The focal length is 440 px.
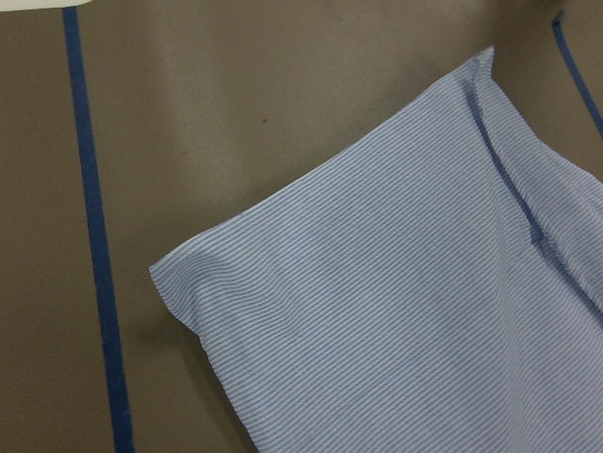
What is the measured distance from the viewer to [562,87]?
0.371 metres

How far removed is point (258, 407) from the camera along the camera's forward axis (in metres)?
0.237

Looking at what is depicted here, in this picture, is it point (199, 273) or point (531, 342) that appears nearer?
point (199, 273)

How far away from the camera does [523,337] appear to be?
0.935 feet

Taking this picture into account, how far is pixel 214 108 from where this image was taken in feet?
1.016

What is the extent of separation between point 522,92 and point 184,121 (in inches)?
10.75

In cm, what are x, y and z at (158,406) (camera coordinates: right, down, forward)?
(-8.0, 9.9, 24.4)

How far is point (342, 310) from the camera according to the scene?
0.264 meters

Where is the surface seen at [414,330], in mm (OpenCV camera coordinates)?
(69, 62, 269)

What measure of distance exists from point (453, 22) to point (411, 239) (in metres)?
0.210

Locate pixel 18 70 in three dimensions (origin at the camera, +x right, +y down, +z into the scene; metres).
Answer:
(-0.191, -0.107, 0.294)

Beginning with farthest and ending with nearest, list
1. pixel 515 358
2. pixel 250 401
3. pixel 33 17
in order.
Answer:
pixel 33 17, pixel 515 358, pixel 250 401

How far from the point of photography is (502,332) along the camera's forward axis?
0.282 m

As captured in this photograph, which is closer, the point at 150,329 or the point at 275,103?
the point at 150,329

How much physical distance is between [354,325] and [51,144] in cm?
22.3

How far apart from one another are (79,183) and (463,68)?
28.5 cm

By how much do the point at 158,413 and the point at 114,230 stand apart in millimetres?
111

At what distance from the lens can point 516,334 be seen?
0.933ft

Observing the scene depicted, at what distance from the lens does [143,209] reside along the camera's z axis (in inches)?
10.93

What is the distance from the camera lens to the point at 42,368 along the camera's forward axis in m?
0.240

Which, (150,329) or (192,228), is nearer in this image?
(150,329)

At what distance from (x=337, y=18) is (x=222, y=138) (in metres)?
0.145

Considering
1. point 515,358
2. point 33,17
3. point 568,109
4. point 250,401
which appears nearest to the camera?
point 250,401
